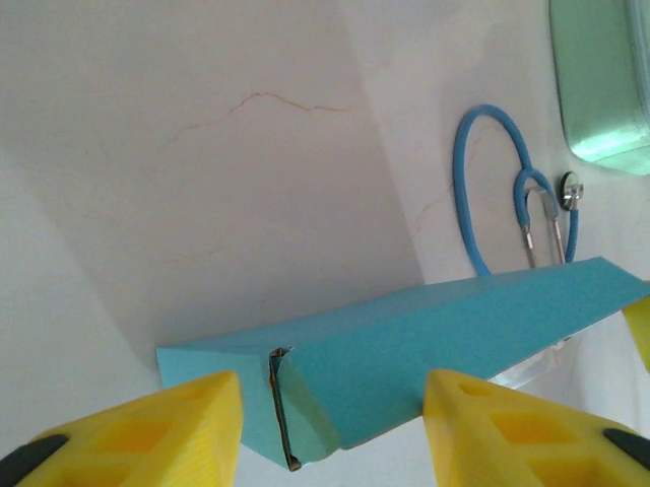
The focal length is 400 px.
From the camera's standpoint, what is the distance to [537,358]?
1.262 feet

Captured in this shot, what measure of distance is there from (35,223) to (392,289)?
0.218m

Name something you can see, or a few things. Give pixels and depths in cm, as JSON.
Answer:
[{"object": "stethoscope", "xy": [461, 192], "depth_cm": 34.3}]

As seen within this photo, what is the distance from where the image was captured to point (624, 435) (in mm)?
62

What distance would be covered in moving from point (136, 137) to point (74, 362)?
114 millimetres

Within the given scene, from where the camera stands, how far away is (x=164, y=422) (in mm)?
71

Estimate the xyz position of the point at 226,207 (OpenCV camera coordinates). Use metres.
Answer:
(-0.057, -0.021, 0.230)

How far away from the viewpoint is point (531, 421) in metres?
0.070

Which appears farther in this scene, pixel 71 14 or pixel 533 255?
pixel 533 255

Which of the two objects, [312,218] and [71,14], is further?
[312,218]

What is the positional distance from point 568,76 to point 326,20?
0.335 m

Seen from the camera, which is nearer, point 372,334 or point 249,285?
point 372,334

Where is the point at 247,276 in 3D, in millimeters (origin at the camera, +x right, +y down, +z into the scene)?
(-45, 19, 232)

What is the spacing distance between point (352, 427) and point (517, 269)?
1.148ft

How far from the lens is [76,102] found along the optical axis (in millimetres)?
193

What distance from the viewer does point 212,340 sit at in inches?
7.68

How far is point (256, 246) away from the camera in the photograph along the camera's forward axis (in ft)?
0.780

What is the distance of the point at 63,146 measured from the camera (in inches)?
7.40
